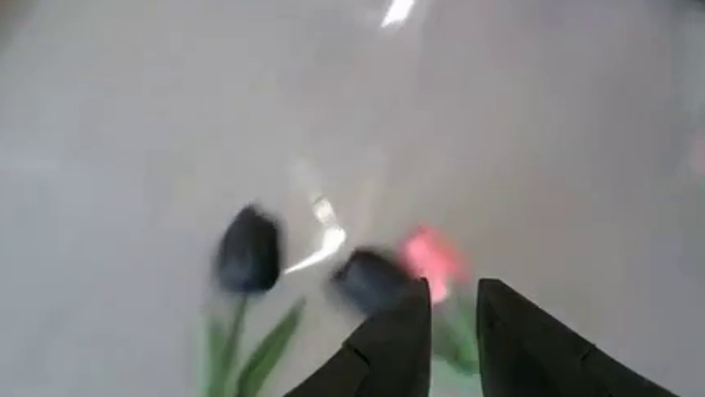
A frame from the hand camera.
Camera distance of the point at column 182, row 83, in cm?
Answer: The depth is 33.4 centimetres.
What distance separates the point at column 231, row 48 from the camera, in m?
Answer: Close to 0.350 metres.
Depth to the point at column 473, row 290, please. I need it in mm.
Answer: Around 343 millimetres.
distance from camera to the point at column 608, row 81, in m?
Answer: Roughly 0.440 metres.
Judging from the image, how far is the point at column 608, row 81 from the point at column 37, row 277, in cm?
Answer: I'd say 43.2 centimetres.
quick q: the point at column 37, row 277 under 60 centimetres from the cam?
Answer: yes
